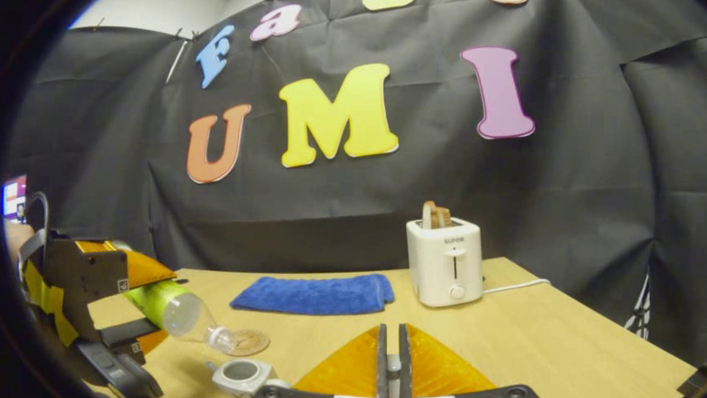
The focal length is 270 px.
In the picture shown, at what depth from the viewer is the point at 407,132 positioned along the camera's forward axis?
0.677 metres

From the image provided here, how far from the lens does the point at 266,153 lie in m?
0.823

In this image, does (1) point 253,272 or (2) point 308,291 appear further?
(1) point 253,272

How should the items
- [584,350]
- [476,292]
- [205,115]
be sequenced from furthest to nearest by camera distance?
[205,115]
[476,292]
[584,350]

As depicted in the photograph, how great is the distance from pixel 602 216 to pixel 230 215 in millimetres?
1093

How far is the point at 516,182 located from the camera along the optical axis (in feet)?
1.911

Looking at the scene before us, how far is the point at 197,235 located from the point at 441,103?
3.162ft

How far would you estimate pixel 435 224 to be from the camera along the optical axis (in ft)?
1.729

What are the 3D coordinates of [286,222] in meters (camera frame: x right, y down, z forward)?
(-0.200, 0.075, 0.794)

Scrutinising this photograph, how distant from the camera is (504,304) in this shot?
0.404 metres

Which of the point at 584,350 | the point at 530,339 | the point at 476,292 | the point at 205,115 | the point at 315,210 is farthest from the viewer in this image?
the point at 205,115

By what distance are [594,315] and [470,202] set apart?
1.411 ft

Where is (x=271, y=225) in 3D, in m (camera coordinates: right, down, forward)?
(-0.255, 0.084, 0.811)

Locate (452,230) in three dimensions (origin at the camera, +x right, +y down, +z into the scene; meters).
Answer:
(0.166, 0.058, 0.434)

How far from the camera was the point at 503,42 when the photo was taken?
539 mm

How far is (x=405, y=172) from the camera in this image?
0.682 meters

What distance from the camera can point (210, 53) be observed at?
0.939 m

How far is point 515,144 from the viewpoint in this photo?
1.856 feet

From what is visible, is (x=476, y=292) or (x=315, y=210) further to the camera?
(x=315, y=210)

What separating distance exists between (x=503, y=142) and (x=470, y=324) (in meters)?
0.478

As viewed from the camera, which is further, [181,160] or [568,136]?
[181,160]

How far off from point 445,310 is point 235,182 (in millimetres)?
759

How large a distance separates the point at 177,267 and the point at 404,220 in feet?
3.202
